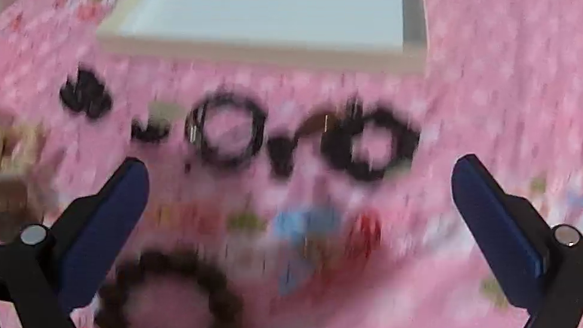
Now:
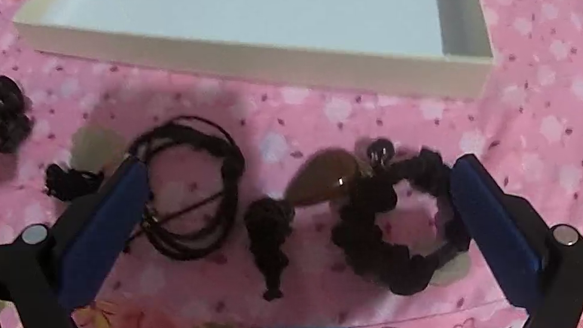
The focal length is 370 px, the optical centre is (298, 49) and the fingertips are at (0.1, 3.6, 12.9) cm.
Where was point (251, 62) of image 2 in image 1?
[272, 54]
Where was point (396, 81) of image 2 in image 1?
[368, 67]
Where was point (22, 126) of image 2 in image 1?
[104, 102]
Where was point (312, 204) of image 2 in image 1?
[309, 138]
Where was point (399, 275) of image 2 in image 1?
[363, 173]
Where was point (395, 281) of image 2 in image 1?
[362, 179]
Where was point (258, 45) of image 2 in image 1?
[276, 41]
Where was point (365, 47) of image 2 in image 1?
[349, 48]
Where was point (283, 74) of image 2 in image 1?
[293, 62]
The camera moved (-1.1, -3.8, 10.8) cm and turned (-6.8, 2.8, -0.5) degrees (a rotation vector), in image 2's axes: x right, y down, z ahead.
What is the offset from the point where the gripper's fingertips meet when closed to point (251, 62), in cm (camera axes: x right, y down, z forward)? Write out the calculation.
Same point in image 1: (272, 54)
Lens distortion: small
With the camera's turn undone = (272, 54) rotated by (6.8, -2.8, 0.5) degrees = (254, 10)
Shift in y = 10 - 62 = -52 px
Pixels from centre = 10 - 49 = -39 px
Depth = (focal length * move down - pixels from centre * move ahead) / shift = (370 * (-3.8) - (-39) * 10.8) / (-52) = (-1406 - (-421.2)) / (-52) = -984.8 / (-52) = 18.9 cm
Right of the camera = (x - centre x) * depth / focal length = (251 - 298) * 18.9 / 370 = -2.4 cm
Down from the camera = (y - centre y) * depth / focal length = (62 - 49) * 18.9 / 370 = 0.7 cm
Offset = (right, down, depth) - fingertips = (-2.4, 0.7, 18.9) - (0.1, 3.6, 12.9) = (-2.5, -2.9, 6.0) cm
Between the fingers? no
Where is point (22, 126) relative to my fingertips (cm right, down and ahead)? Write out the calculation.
Same point in image 1: (104, 102)
Lens distortion: too large to triangulate
Depth: about 18.0 cm
Right of the camera: about -17.3 cm
Down from the camera: about 4.8 cm
Offset = (right, down, depth) - fingertips = (-17.3, 4.8, 18.0) - (0.1, 3.6, 12.9) = (-17.4, 1.2, 5.1) cm
Between the fingers? no
